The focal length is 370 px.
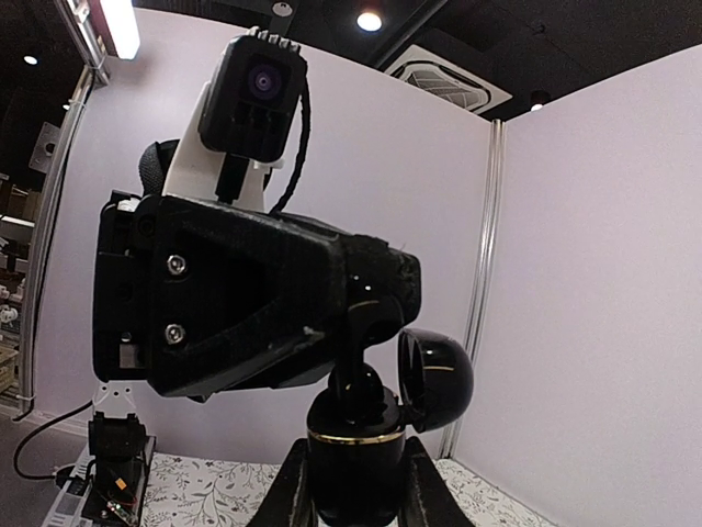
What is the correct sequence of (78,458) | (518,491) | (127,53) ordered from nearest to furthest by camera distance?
(78,458) < (127,53) < (518,491)

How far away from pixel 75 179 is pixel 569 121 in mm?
1086

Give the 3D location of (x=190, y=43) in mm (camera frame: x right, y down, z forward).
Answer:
(-357, -480, 675)

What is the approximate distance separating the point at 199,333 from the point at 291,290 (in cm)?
5.1

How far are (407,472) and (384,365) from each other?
80.9cm

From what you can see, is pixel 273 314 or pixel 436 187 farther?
pixel 436 187

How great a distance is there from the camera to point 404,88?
870 millimetres

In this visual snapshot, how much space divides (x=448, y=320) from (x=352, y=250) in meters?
0.887

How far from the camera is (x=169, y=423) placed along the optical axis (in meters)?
0.666

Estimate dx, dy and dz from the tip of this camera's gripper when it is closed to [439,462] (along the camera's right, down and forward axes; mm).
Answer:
(214, 446, 727)

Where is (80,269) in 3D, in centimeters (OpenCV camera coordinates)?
(-53.5, 1.5, 60.2)

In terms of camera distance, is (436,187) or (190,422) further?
(436,187)

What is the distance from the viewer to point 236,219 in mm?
95

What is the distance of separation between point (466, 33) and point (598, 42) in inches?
42.60

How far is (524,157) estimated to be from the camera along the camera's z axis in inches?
34.44

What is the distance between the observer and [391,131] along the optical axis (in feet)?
2.805

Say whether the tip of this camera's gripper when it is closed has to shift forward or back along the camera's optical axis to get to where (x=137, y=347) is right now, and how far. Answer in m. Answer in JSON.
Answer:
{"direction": "forward", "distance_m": 0.027}

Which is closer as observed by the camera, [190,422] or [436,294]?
[190,422]

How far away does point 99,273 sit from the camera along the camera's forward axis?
0.369ft

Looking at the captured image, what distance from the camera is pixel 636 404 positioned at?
0.485 m

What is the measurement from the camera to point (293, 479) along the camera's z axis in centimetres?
7.0

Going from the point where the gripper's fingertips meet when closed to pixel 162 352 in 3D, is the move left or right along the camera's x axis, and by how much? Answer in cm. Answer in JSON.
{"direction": "left", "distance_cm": 6.1}

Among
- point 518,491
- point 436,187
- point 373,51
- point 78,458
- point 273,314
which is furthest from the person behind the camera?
point 373,51

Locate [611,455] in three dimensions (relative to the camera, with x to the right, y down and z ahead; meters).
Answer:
(0.464, 0.346, 0.497)

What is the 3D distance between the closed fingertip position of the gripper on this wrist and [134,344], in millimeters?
89

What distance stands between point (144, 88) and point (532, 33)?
9.200 feet

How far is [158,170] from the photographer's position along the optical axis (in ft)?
0.651
